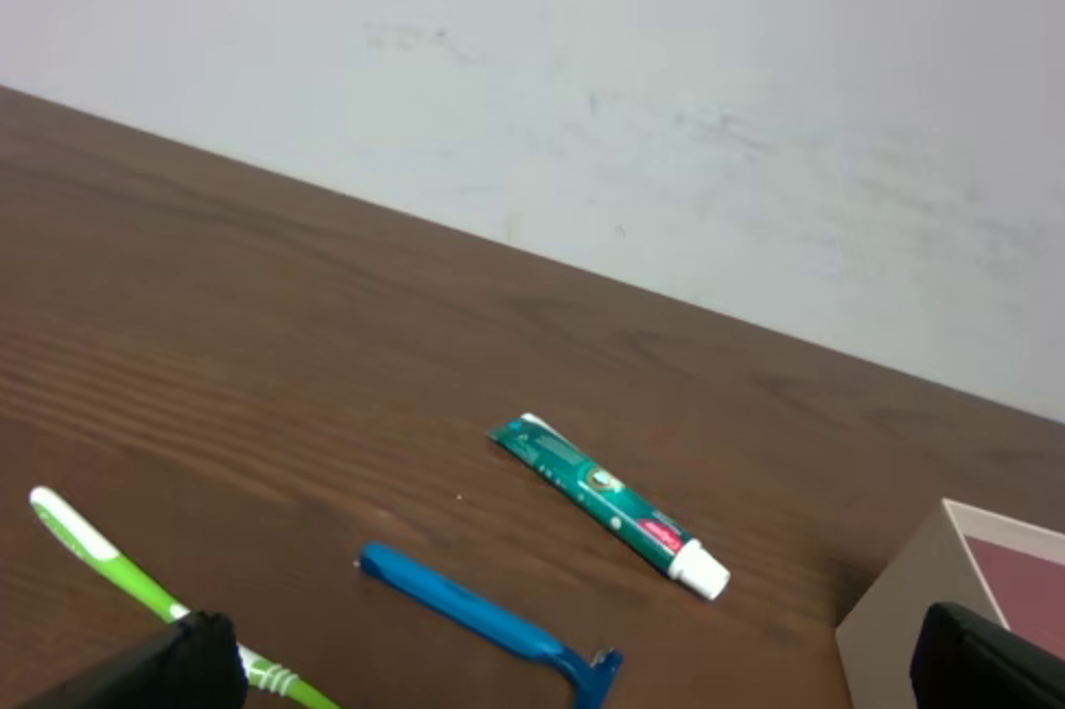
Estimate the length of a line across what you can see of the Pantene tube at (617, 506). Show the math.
Physical span ≈ 14.1 cm
Opposite edges: (511, 423), (722, 589)
Apparent span = √((722 − 511)² + (589 − 423)²) = 268 px
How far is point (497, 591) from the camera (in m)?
0.310
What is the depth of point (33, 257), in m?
0.408
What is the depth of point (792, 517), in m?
0.418
